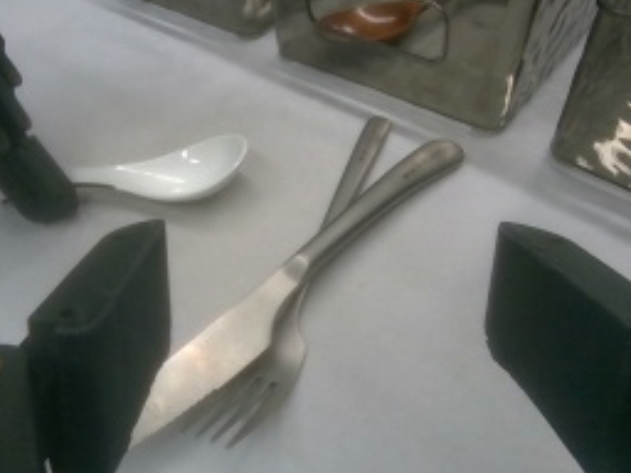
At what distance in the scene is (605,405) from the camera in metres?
0.074

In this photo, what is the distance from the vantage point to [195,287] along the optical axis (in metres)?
0.230

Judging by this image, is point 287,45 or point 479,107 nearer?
point 479,107

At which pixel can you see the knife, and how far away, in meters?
(321, 250), 0.224 meters

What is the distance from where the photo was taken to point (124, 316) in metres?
0.073

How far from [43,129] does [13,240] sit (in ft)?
0.284

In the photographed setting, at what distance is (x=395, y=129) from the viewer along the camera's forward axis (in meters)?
0.285

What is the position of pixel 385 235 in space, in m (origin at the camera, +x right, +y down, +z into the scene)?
(0.031, -0.001, 0.240)

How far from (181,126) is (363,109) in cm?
10.3

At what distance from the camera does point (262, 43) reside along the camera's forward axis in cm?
34.9

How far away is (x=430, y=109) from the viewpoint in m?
0.290

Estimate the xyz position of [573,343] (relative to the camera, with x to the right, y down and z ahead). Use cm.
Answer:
(3.7, 1.5, 8.0)

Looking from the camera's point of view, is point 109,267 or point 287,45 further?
point 287,45

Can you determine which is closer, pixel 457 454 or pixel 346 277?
pixel 457 454

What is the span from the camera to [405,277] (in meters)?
0.226

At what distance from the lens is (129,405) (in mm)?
77

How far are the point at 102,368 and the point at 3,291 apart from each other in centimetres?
20.4
